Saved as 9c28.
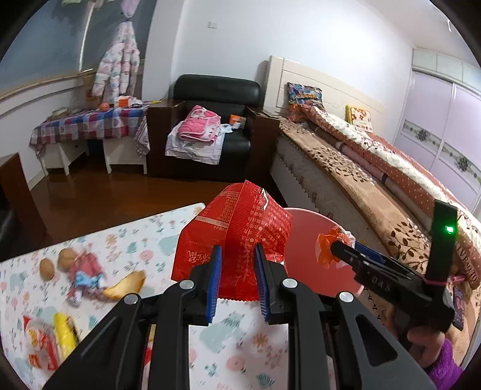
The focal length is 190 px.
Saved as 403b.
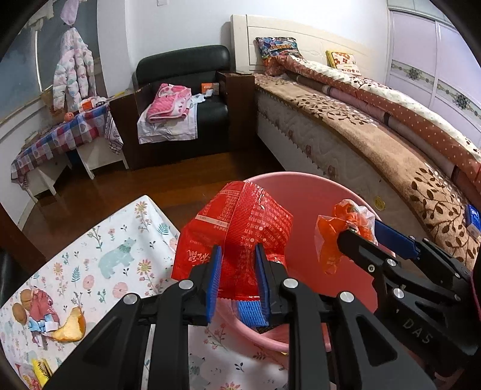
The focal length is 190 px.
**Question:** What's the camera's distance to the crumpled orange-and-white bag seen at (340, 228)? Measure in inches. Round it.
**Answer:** Roughly 5 in.

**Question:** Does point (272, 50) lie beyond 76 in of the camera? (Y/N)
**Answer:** N

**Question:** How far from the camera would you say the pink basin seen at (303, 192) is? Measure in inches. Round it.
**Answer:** 10 in or so.

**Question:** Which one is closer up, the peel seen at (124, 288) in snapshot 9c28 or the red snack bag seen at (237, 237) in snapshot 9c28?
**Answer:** The red snack bag is nearer the lens.

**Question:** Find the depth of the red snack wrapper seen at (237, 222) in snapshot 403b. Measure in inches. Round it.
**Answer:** About 5 in from the camera.

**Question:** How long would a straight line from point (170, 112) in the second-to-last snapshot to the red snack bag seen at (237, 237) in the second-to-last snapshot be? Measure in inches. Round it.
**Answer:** About 47 in apart.

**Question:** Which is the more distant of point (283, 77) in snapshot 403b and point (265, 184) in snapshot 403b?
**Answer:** Point (283, 77) in snapshot 403b, it's more distant.

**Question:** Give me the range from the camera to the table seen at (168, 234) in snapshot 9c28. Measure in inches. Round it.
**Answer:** About 12 in.

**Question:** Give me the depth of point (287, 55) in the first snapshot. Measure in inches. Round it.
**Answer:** Roughly 55 in from the viewpoint.

